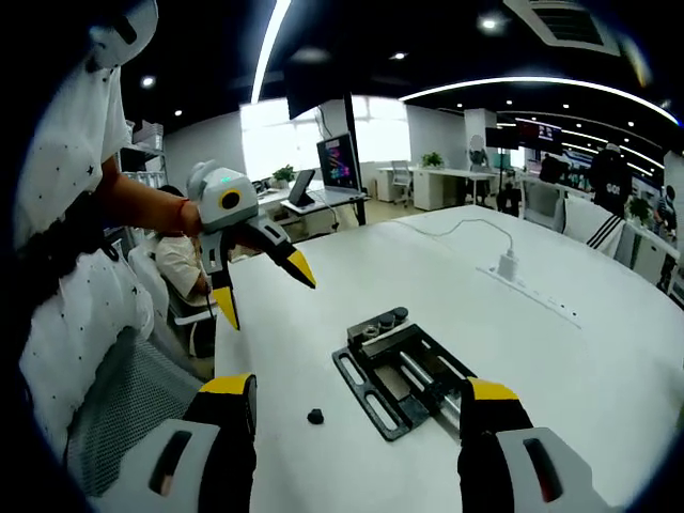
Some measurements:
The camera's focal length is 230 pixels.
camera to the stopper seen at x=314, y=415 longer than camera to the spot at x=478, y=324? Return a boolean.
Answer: false
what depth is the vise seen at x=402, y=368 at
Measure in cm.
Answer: 24.2 cm
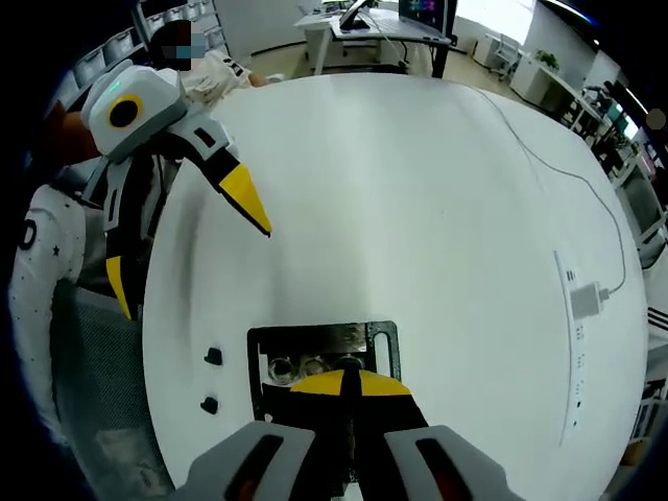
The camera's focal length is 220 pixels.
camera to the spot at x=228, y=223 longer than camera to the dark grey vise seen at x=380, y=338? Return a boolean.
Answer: true
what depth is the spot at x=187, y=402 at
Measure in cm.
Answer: 16.6 cm
